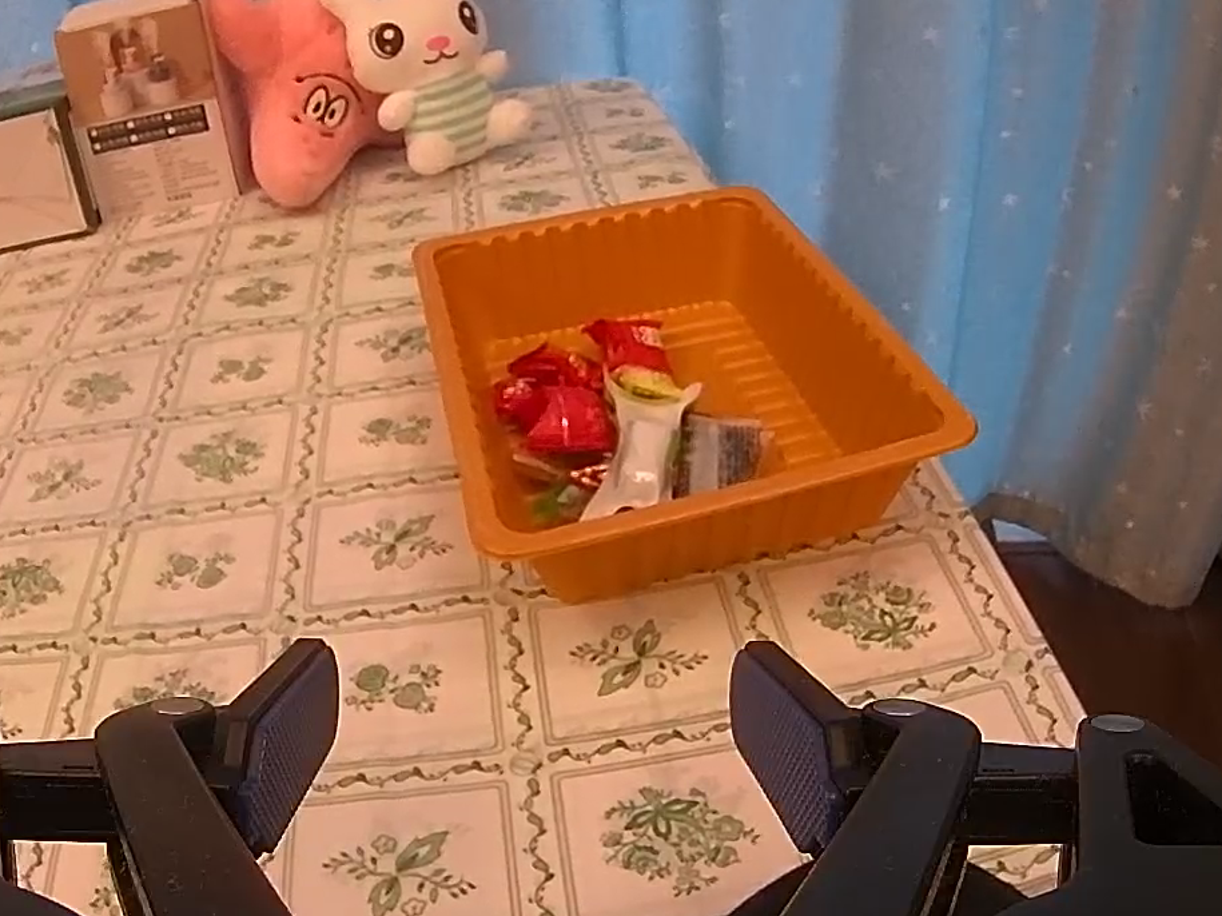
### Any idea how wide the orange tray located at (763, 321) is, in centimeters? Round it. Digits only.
22

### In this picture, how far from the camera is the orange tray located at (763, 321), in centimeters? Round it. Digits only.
57

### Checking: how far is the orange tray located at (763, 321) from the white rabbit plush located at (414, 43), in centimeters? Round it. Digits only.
38

